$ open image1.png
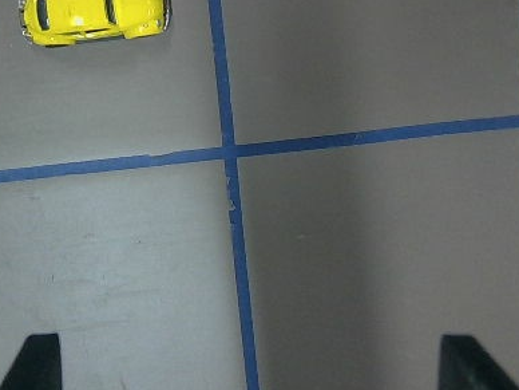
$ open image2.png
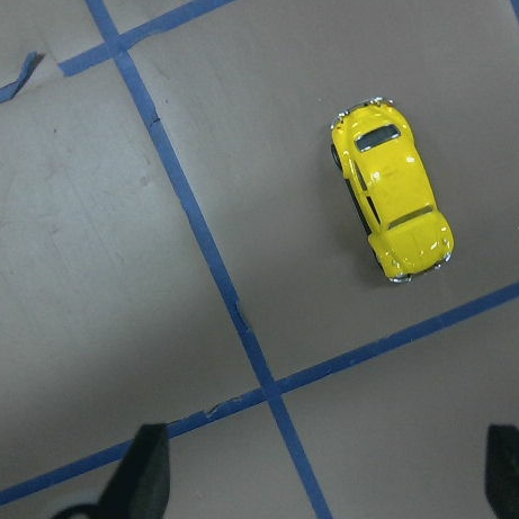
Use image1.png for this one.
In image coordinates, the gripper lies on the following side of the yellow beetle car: right.
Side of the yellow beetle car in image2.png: right.
